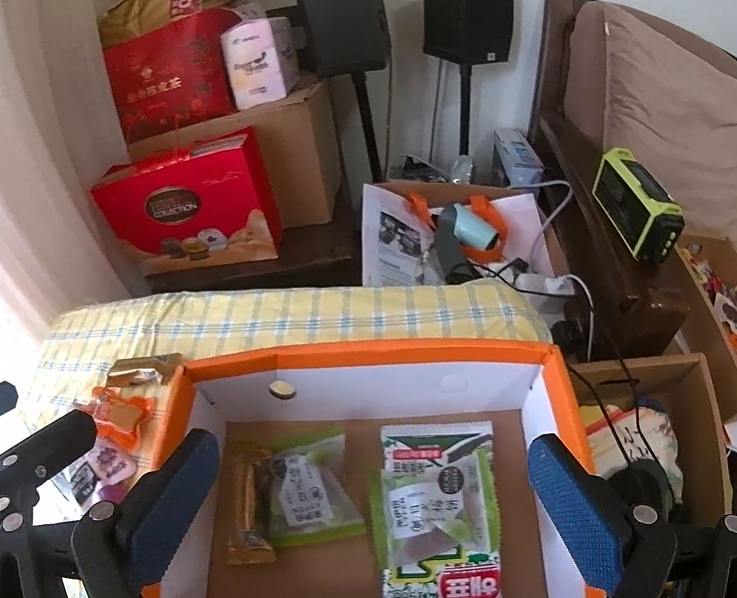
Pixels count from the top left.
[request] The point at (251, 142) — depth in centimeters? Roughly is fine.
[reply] 55 centimeters
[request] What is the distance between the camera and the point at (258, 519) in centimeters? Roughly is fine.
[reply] 20 centimeters
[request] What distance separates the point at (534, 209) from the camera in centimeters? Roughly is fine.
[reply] 67 centimeters
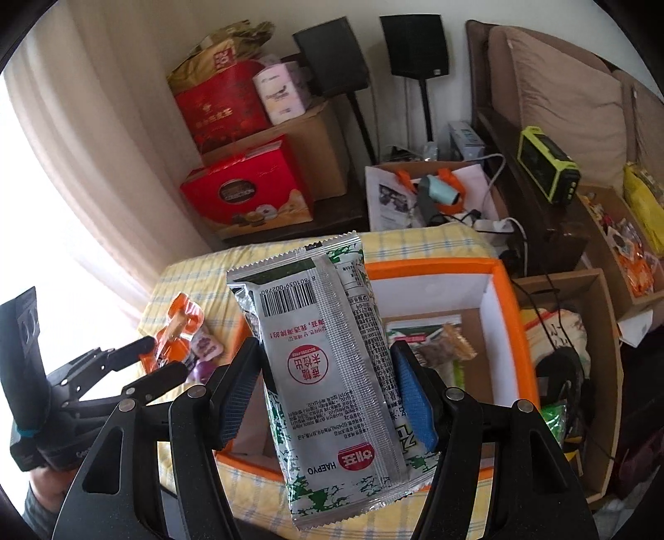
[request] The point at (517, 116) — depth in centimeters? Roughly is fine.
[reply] 49 centimeters
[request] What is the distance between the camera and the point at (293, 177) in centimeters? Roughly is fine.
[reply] 59 centimeters
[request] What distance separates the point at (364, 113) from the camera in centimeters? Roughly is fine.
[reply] 77 centimeters
